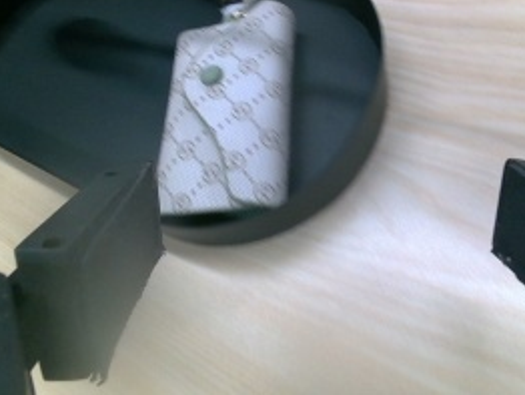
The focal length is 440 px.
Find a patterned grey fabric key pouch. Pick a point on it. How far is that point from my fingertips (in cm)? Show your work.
Where the fingertips would meet: at (322, 179), depth ~ 11.2 cm
Patterned grey fabric key pouch: at (227, 119), depth ~ 18.6 cm
Forward = object depth - fingertip depth = 18.6 - 11.2 = 7.4 cm
Right of the fingertips ~ -3.5 cm
Down from the fingertips ~ -2.1 cm
Distance = sqrt(forward**2 + right**2 + down**2) = sqrt(7.4**2 + (-3.5)**2 + (-2.1)**2) = 8.5 cm
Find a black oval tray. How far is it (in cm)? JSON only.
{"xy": [355, 149], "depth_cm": 17.4}
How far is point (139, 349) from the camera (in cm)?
18.2
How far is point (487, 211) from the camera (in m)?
0.168
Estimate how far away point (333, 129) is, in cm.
20.0
